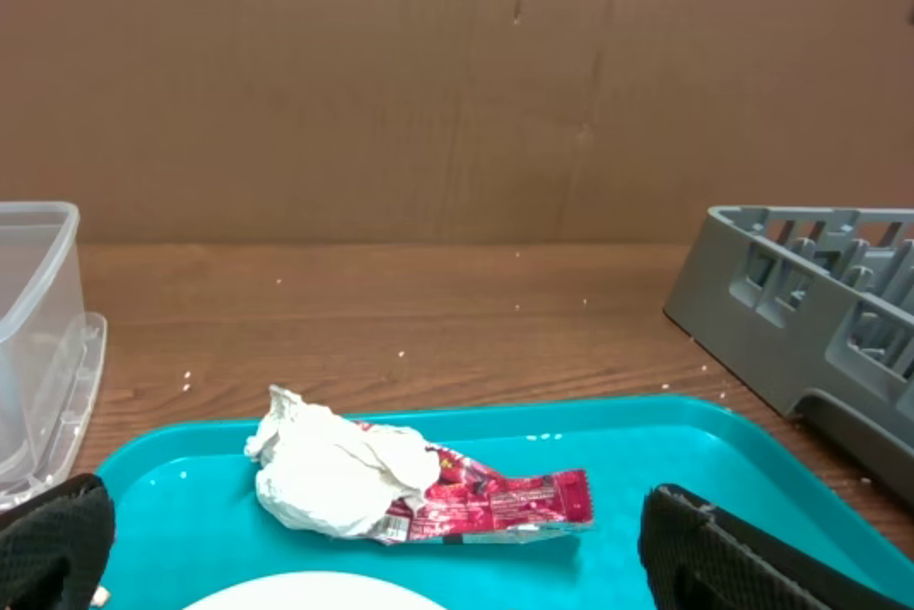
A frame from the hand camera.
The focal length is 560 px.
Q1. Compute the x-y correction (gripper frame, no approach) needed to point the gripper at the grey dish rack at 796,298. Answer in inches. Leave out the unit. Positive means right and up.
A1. 12.2, -3.9

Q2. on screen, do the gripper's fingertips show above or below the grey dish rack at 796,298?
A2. below

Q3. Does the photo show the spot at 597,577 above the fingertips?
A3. no

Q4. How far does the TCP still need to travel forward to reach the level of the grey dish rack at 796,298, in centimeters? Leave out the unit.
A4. 30.0

